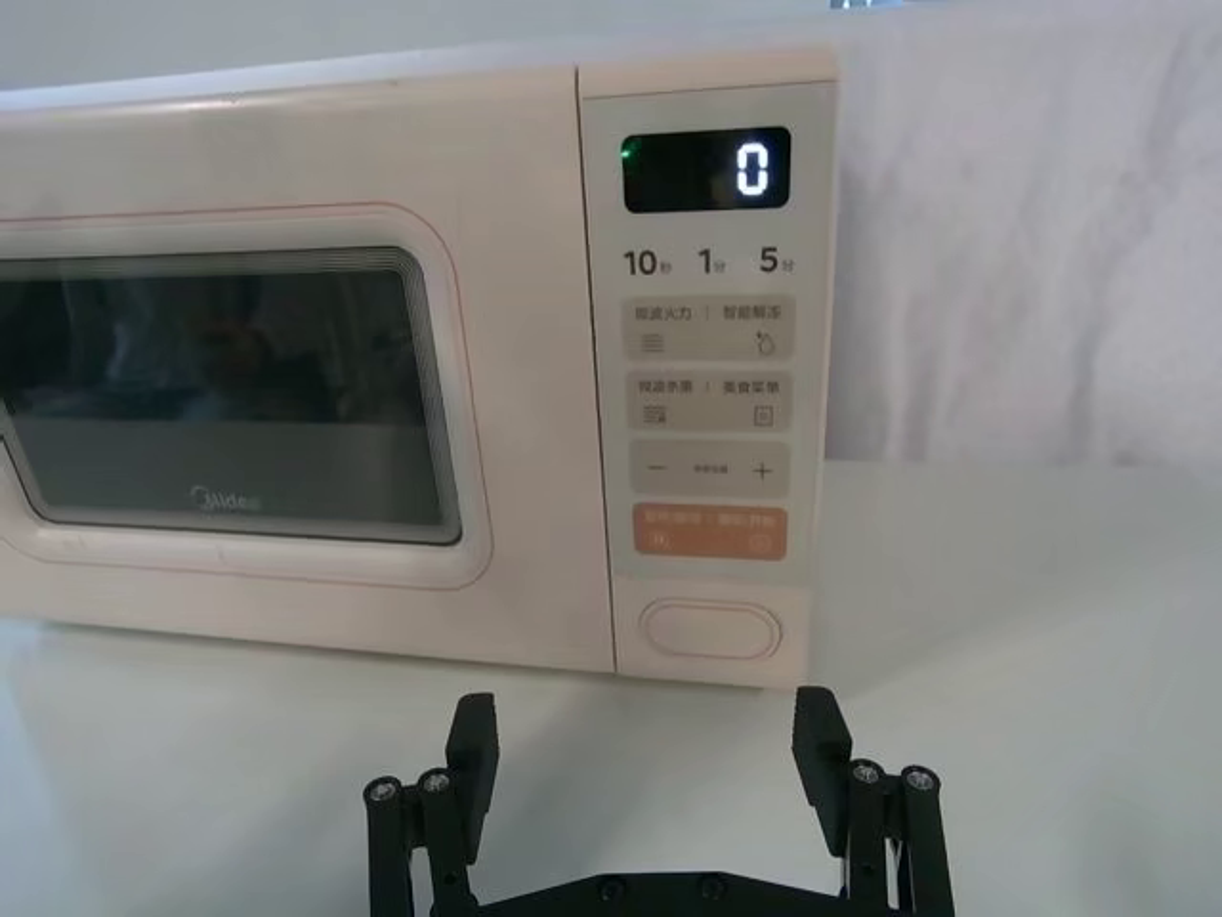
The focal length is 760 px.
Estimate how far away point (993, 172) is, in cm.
52.3
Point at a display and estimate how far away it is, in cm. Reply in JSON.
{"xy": [707, 172], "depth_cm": 23.5}
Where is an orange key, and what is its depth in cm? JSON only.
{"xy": [711, 530], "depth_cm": 28.8}
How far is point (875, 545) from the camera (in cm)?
43.9
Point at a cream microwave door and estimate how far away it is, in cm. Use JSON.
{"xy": [251, 545], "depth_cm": 34.2}
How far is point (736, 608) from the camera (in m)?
0.300
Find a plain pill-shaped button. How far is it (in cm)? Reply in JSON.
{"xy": [705, 627], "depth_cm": 30.8}
